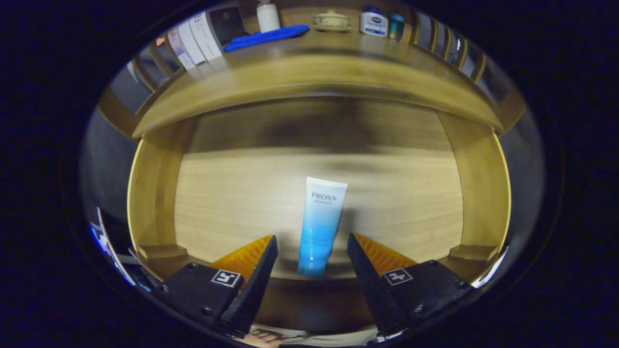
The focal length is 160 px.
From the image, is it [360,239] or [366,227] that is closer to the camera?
[360,239]

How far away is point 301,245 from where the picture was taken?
0.148 meters

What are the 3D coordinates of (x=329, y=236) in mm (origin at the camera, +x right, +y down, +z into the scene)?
(16, 71, 149)

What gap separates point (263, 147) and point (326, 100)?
5.18 inches

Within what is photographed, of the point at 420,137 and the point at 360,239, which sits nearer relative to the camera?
the point at 360,239

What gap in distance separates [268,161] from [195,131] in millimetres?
191

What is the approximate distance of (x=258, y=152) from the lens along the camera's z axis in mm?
200

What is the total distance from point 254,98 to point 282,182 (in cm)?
11.7

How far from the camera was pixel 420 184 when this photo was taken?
6.76 inches

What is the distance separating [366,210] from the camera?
168 millimetres

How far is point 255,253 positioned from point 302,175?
0.114 meters

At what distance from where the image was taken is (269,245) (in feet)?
0.399

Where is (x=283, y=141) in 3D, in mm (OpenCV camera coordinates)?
(-41, -55, 203)

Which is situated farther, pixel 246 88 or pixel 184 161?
pixel 184 161

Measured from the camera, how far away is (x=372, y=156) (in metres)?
0.189

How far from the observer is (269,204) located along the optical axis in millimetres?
178

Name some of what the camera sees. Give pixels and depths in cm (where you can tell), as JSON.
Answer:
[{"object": "white-and-blue jar", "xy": [373, 23]}, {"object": "lidded ceramic bowl", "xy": [331, 21]}, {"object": "white-and-blue tube", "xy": [320, 227], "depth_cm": 15.0}, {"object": "white bottle", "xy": [268, 17]}, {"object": "small teal container", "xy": [396, 26]}, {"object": "wooden drawer", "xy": [154, 193]}]

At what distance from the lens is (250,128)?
21.4 centimetres
